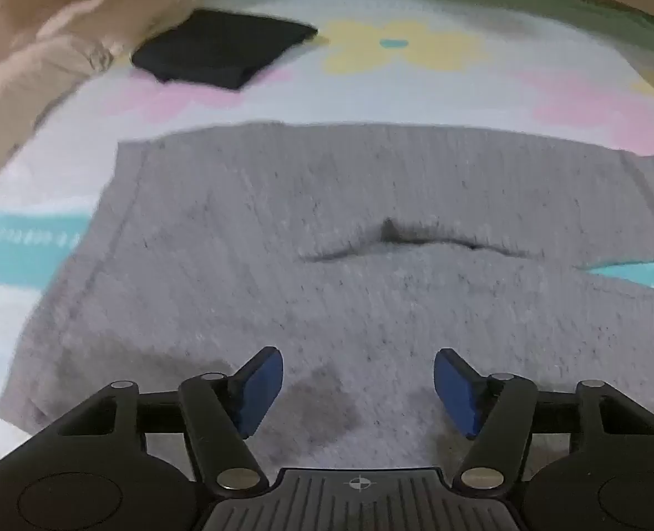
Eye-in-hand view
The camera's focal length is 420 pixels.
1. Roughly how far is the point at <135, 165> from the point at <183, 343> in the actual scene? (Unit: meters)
Approximately 0.238 meters.
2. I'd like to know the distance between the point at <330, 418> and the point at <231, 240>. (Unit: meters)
Approximately 0.162 meters.
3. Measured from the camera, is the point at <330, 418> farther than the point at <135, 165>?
No.
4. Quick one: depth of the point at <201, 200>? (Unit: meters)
Approximately 0.357 meters.
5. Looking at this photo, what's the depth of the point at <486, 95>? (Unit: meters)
Approximately 0.493 meters.
